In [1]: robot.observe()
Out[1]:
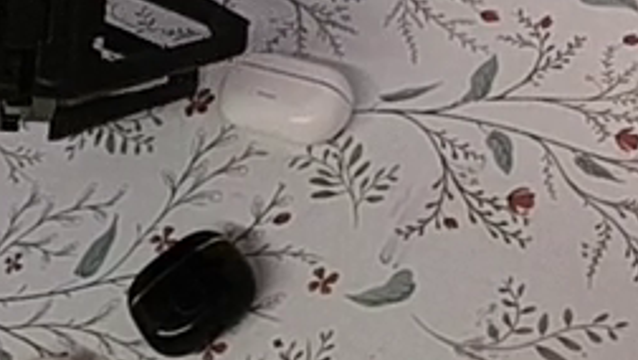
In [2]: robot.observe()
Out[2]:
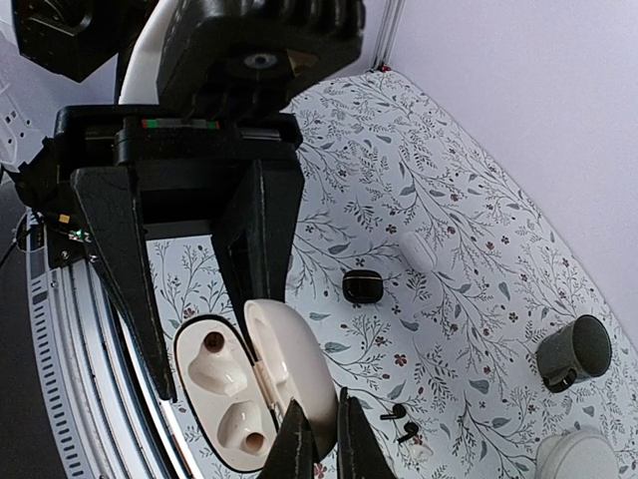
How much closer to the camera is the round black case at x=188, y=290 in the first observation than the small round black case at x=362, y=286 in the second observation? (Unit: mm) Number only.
79
